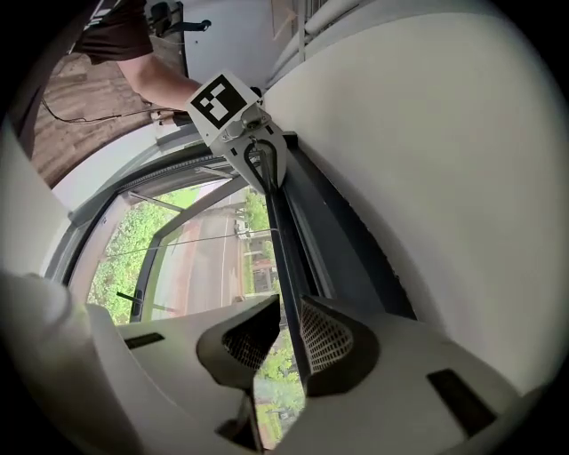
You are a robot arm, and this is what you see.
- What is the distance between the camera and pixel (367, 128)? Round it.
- 15 cm.
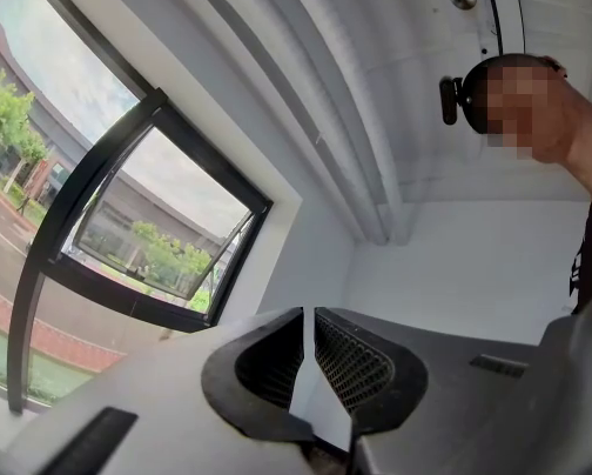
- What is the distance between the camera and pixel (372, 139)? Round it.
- 75 cm.
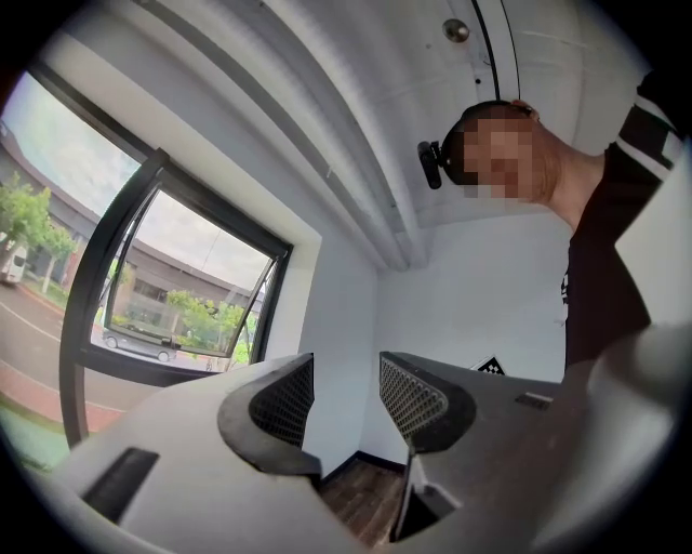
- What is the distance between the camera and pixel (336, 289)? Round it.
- 106 cm.
